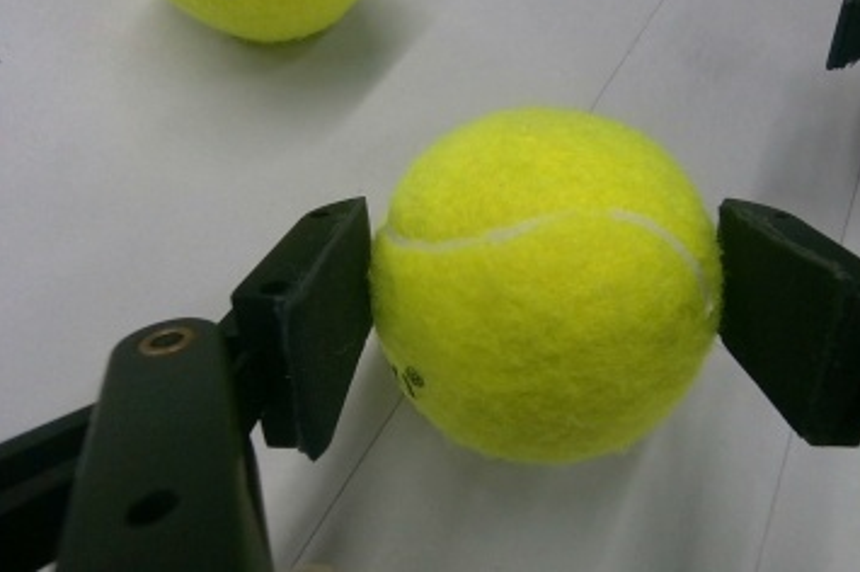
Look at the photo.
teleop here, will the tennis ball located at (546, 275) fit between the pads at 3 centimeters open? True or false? False.
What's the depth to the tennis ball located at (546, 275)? 6.6 centimeters.
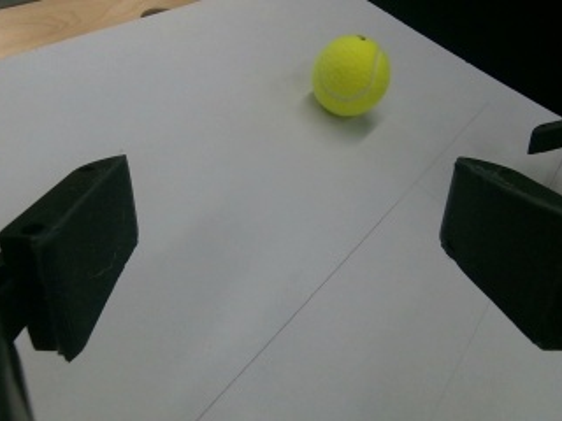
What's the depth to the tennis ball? 30.2 centimeters.
